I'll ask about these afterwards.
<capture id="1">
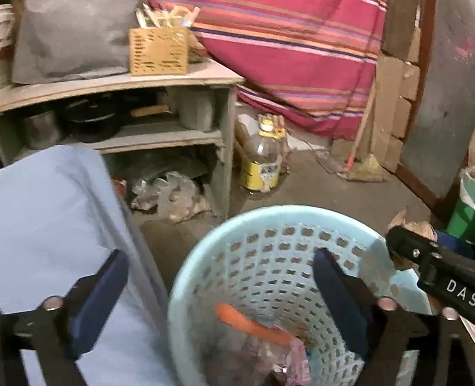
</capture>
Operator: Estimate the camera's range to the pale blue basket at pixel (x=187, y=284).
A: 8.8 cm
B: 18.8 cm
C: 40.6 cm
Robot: B
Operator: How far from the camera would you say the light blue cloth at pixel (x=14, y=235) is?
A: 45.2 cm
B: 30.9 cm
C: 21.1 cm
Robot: C
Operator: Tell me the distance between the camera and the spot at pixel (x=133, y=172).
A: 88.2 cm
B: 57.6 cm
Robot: A
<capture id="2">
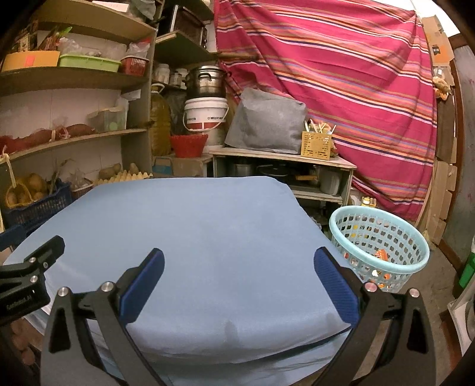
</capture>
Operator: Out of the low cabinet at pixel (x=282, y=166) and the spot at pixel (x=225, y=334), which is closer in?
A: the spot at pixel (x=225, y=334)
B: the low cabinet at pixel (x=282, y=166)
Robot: A
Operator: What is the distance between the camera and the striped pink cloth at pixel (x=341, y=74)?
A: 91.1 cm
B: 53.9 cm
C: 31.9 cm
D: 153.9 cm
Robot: A
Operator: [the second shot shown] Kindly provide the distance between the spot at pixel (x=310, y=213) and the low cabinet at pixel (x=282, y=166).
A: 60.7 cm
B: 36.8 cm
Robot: B
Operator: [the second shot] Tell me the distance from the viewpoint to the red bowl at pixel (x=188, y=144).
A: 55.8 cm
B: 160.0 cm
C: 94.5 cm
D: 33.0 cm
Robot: C
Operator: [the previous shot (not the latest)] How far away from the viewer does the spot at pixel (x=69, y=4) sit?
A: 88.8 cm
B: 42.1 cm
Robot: B
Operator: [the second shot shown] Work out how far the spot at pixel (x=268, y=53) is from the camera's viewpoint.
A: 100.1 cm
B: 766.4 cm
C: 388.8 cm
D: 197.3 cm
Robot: A
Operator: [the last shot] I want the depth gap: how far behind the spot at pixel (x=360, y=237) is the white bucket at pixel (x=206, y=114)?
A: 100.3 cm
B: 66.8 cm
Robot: B
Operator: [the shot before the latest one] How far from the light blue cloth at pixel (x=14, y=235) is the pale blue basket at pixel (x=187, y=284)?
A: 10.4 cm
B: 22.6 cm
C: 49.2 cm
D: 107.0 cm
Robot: B
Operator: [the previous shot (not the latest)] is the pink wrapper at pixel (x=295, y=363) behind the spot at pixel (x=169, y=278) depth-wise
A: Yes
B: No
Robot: B
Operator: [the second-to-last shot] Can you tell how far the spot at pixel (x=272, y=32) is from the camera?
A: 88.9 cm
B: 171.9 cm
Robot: A
